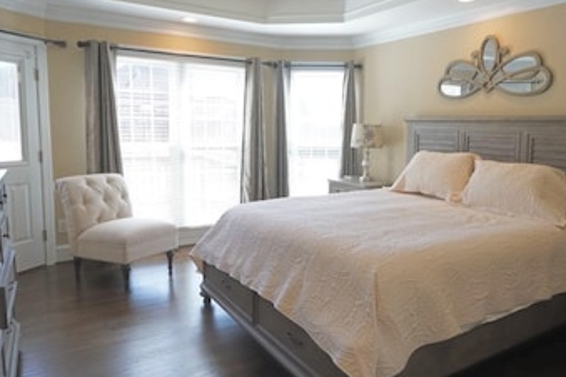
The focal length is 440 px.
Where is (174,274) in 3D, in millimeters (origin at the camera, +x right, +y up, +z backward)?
(-962, -790, -4392)

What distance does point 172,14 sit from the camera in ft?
14.8

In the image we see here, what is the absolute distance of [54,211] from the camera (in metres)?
4.75

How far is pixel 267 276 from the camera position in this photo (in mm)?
2551

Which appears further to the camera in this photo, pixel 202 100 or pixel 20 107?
pixel 202 100

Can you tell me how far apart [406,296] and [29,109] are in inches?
156

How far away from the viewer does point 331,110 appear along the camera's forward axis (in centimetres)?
552

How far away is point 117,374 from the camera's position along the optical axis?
8.89 feet

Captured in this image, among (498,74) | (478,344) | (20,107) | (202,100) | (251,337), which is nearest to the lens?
(478,344)

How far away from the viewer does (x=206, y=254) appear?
129 inches

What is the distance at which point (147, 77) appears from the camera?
4.97 metres

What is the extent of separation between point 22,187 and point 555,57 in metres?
4.74

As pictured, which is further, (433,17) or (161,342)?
(433,17)

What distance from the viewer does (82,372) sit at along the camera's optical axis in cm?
275

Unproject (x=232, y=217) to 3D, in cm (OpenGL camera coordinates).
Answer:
(-32, -19, -317)

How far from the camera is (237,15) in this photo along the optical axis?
182 inches

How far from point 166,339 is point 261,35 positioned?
3.59 metres

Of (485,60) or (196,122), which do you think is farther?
(196,122)

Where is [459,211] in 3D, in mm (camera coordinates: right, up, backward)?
(1274, -159, -3019)

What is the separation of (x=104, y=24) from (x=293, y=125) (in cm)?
225

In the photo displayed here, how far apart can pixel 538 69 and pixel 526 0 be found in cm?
57

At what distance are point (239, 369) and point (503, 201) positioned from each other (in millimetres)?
2034

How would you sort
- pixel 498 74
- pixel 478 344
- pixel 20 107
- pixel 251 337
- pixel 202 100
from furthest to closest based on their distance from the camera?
pixel 202 100, pixel 20 107, pixel 498 74, pixel 251 337, pixel 478 344
